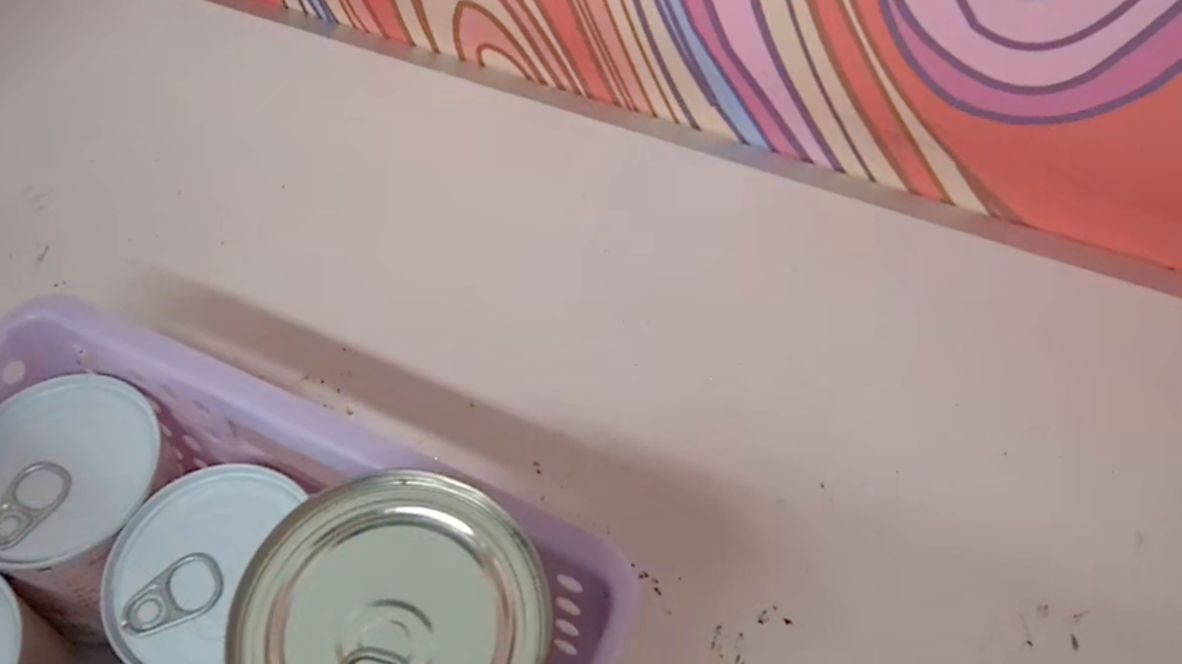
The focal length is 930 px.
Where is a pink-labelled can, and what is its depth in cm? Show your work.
Pixel: (54, 470)
Edge pixels: (12, 585), (100, 376)
Size in pixels = √((100 − 12)² + (585 − 376)²) = 227 px
True size ≈ 7.9 cm
Depth = focal length × true size ÷ size in pixels = 930 × 7.9 ÷ 227 = 32.4 cm
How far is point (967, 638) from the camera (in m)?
0.35
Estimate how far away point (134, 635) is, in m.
0.30
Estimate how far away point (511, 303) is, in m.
0.46
